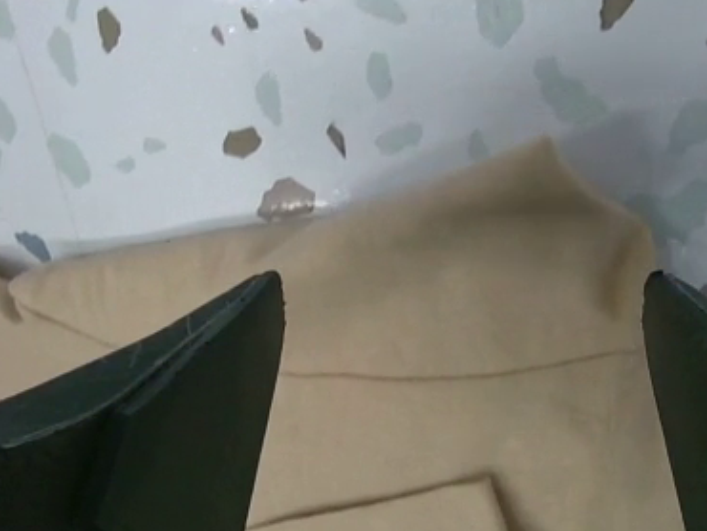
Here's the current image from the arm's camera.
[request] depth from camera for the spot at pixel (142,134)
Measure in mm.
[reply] Roughly 235 mm.
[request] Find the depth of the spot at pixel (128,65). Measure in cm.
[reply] Roughly 22.7 cm.
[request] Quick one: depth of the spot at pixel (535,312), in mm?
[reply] The depth is 192 mm.
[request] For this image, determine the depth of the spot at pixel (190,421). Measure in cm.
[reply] Close to 10.6 cm.
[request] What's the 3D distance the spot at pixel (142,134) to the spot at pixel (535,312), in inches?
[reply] Best guess: 5.1 in.
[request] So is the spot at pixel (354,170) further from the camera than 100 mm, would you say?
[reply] yes
